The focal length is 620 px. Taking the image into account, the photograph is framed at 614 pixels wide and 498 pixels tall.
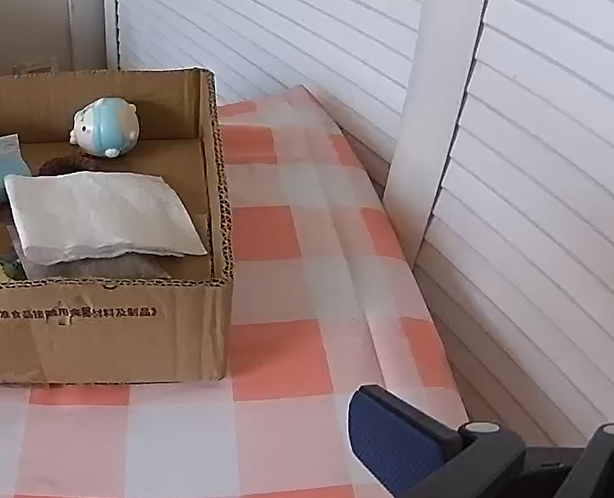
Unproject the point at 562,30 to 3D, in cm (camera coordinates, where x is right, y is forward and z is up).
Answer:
(15.3, 32.6, 12.0)

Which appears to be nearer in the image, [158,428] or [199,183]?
[158,428]

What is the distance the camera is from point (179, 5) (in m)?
0.798

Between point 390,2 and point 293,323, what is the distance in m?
0.275

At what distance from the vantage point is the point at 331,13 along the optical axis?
0.550 metres

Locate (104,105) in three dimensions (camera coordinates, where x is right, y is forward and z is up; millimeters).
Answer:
(-147, 439, 107)

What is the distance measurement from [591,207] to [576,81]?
72 millimetres

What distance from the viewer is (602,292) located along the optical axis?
355mm

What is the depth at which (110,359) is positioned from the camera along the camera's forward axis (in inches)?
11.99

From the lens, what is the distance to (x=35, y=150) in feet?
1.527

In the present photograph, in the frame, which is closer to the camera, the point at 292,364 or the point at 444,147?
the point at 292,364

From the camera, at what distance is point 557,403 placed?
0.404m

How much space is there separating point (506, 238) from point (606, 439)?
33.6cm

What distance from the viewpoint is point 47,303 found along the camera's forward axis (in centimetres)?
27.2

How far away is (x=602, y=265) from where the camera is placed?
13.81 inches

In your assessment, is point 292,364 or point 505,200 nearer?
point 292,364

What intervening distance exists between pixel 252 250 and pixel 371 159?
193 millimetres
